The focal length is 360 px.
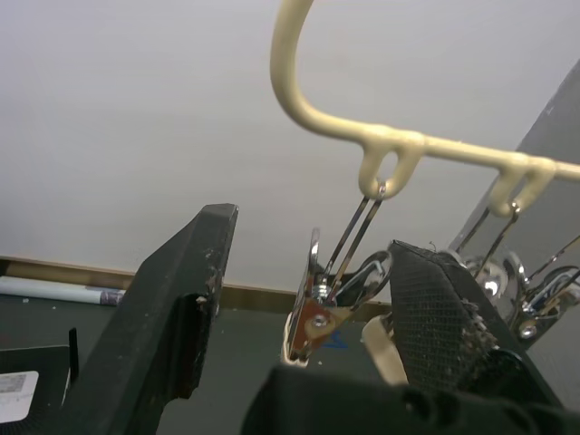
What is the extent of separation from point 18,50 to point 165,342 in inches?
25.05

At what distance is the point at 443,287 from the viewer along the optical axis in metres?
0.077

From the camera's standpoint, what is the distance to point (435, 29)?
537mm

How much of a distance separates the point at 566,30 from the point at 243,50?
0.529 metres

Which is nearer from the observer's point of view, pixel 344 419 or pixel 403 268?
pixel 344 419

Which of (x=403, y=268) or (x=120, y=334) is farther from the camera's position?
(x=403, y=268)

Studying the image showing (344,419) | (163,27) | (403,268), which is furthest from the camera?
(163,27)

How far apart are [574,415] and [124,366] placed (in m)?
0.070

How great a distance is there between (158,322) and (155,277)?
1.0 centimetres

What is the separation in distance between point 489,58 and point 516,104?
0.125m

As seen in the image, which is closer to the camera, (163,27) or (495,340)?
(495,340)

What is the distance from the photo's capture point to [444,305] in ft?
0.246

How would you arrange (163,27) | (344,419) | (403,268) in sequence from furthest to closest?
(163,27)
(403,268)
(344,419)

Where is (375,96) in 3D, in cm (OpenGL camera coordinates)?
(14.6, 21.0, -60.0)

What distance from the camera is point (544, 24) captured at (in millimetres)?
554

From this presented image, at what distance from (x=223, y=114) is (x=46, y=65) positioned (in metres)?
0.269

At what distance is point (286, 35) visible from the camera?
107 mm

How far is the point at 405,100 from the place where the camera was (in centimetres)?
61.1

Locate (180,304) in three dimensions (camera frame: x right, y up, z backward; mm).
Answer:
(-20, -16, -64)

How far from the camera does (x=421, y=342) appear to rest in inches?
3.11

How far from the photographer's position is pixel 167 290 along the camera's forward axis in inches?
2.54

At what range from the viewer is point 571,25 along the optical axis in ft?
1.847

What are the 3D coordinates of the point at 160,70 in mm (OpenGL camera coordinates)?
(-199, 229, -537)
